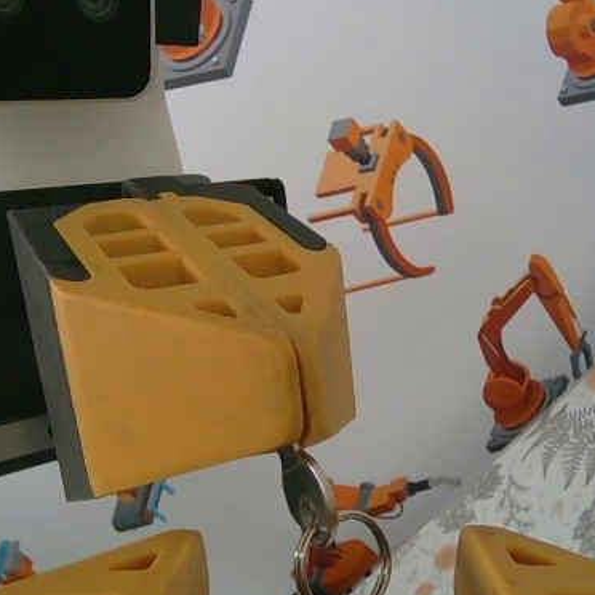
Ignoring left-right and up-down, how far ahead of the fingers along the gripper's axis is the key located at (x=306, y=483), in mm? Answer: Around 7 millimeters
